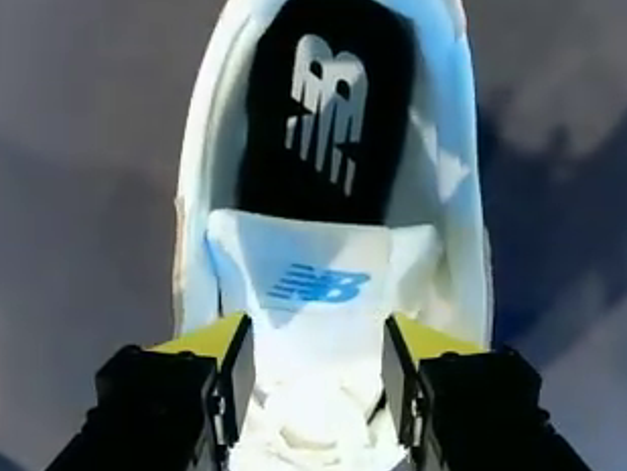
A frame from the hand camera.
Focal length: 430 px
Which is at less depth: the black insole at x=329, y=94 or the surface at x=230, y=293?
The surface at x=230, y=293.
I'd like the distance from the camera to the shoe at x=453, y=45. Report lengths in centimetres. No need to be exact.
About 9 centimetres.
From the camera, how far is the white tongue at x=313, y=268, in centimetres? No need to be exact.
About 12 centimetres.
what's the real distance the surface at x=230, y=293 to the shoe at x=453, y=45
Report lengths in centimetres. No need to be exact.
About 9 centimetres.
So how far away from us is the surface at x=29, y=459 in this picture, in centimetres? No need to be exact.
About 29 centimetres.
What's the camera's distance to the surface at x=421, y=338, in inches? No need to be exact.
About 4 inches.
